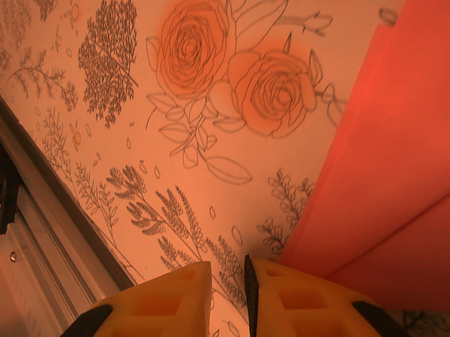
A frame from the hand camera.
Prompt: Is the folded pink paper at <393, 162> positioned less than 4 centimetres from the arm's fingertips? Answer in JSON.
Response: {"value": false}

